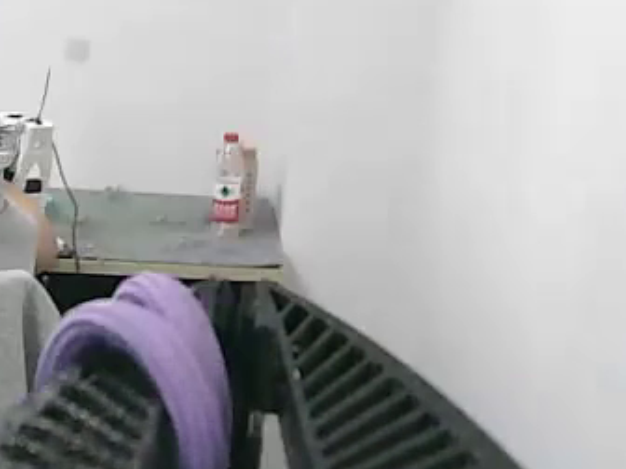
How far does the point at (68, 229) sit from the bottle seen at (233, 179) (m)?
Around 0.349 m, point to point.
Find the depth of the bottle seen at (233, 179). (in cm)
Close to 176.6 cm.
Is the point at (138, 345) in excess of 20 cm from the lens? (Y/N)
N.
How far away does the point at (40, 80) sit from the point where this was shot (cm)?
The camera is 201.7 cm from the point at (40, 80).
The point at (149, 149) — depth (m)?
About 2.038 m.
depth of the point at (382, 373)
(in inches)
About 4.3 in.
